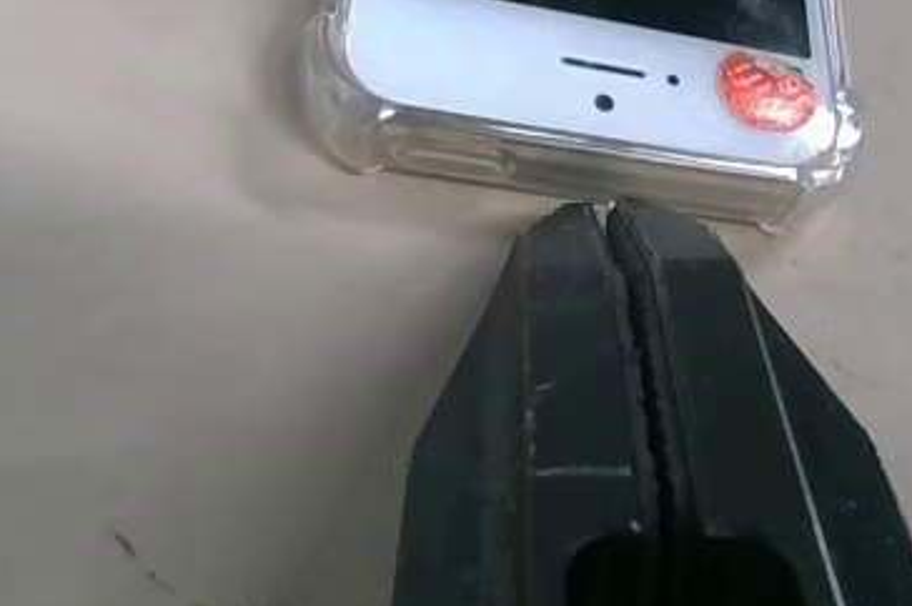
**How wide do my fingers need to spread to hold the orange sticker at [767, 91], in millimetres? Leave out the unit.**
11

